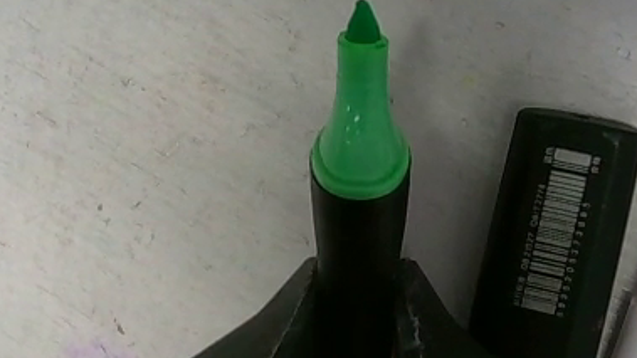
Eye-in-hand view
Estimate the straight-line distance from the gripper tips to the green highlighter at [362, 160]. A rough figure will do.
0.05 meters

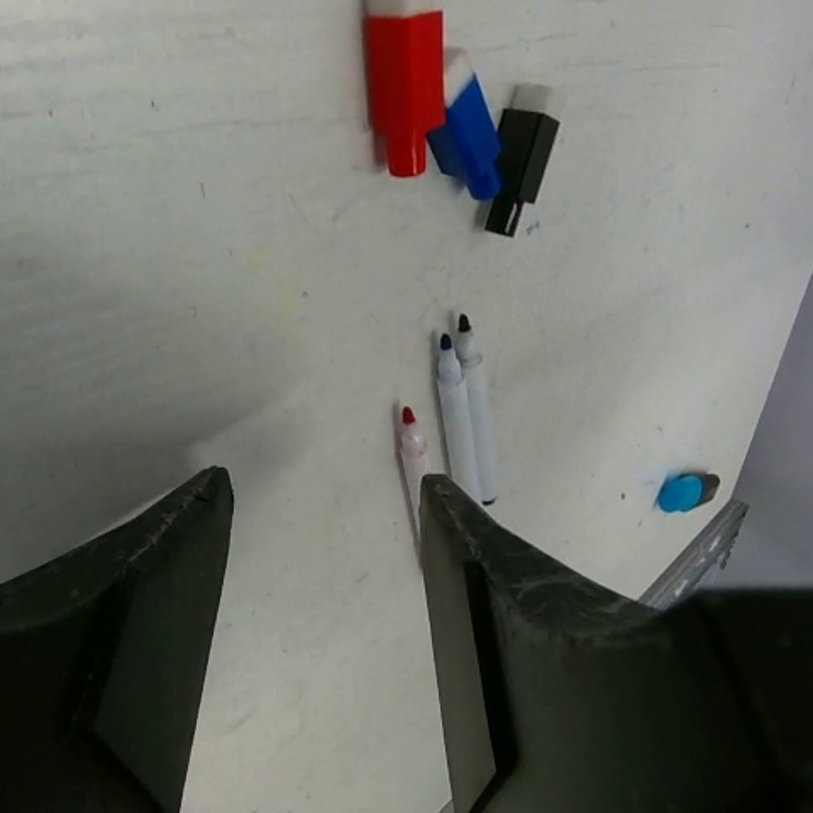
Estimate the straight-line distance from the gripper tips to the thin white pen at [470, 354]. A rough figure will do.
0.08 meters

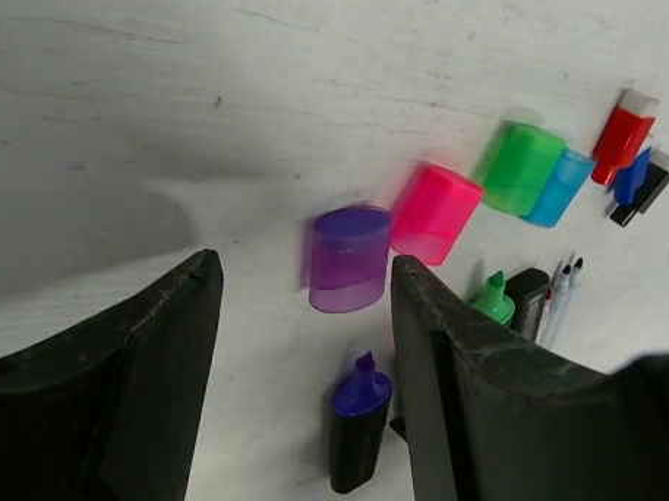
Estimate the straight-line distance from the gripper tips to the purple cap at [350, 236]. A rough figure will do.
0.03 meters

